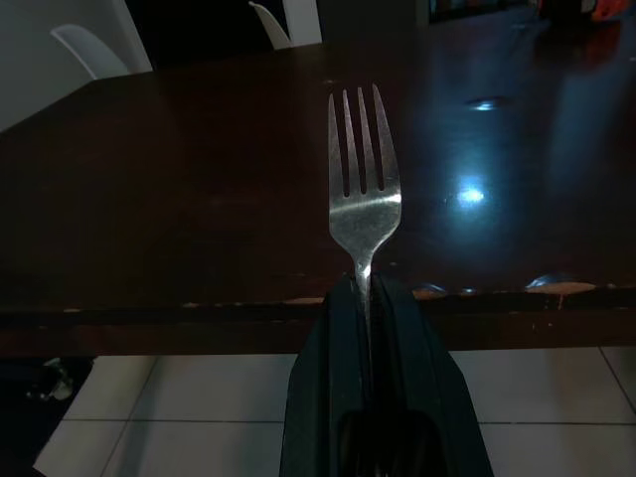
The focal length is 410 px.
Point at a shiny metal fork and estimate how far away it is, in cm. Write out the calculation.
Position in the image: (363, 219)
Endpoints: (329, 212), (399, 211)
Size in the image = √((399 − 329)² + (212 − 211)²) = 70 px
Physical size ≈ 2.2 cm
Depth = focal length × physical size ÷ size in the image = 410 × 2.2 ÷ 70 = 12.9 cm
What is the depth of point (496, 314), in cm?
21.5
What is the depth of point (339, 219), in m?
0.12
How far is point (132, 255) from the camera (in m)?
0.30
